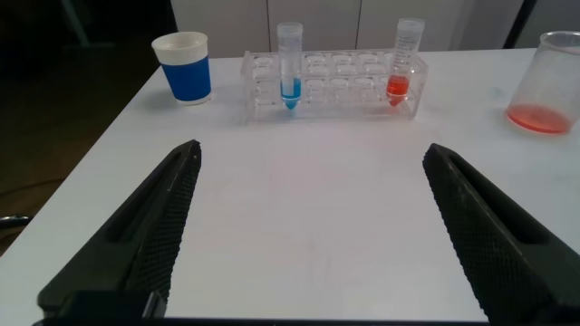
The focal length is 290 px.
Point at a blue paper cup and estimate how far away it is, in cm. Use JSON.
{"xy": [192, 84], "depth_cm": 43.6}
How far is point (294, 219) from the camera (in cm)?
28.4
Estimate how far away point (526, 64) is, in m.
0.528
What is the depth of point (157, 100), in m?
0.475
